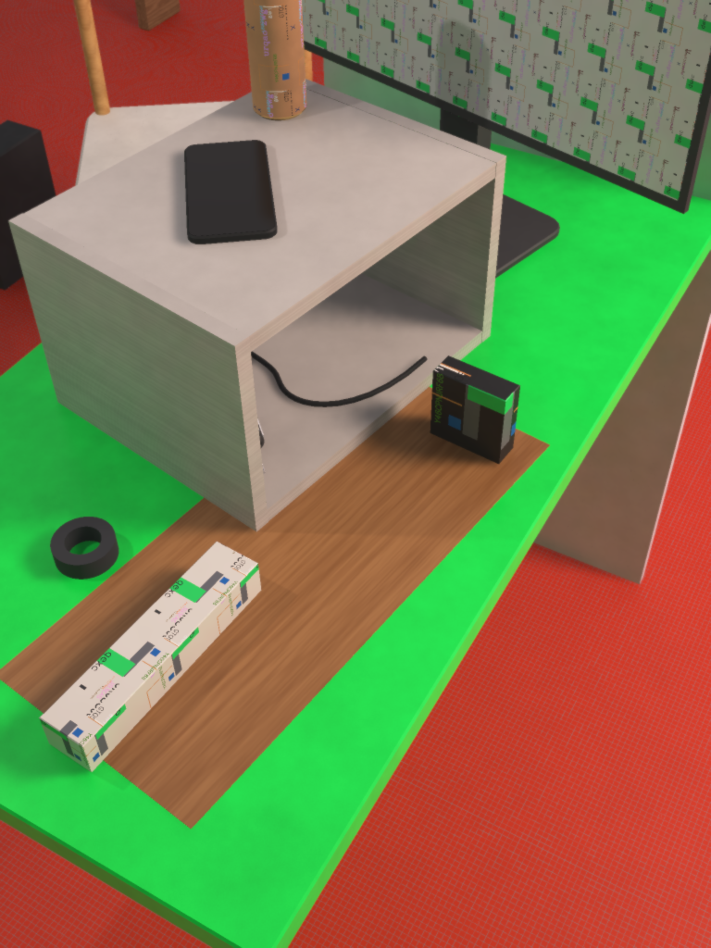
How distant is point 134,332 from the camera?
0.933m

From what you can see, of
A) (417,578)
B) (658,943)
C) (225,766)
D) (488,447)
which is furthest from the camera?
(658,943)

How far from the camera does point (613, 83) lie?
1.061 m

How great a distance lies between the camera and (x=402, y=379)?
1107mm

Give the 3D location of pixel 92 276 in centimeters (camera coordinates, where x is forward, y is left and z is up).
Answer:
(92.6, 21.8, 16.4)

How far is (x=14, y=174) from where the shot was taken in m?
2.367

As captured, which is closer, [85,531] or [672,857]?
[85,531]

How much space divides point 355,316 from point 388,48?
316 mm

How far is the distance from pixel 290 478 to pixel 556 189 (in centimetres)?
59.9

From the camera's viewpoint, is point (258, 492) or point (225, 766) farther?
point (258, 492)

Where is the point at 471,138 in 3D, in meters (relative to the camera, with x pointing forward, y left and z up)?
(1.242, -0.129, 0.373)

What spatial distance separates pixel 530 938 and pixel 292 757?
78.3 centimetres

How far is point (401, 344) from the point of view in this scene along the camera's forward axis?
1.149m

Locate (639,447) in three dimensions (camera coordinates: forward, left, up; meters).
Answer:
(1.671, -0.425, 0.039)

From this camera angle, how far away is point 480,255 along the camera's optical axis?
43.45 inches

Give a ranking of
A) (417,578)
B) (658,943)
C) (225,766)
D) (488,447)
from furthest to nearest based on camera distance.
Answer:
(658,943), (488,447), (417,578), (225,766)

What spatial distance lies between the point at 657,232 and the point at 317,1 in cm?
47.8

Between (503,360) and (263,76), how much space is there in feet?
1.201

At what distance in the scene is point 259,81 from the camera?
1059mm

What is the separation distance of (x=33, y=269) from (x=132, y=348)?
12.7 centimetres

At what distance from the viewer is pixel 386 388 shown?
3.598 ft

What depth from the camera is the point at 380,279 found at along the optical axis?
4.010 feet

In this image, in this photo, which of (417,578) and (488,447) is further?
(488,447)
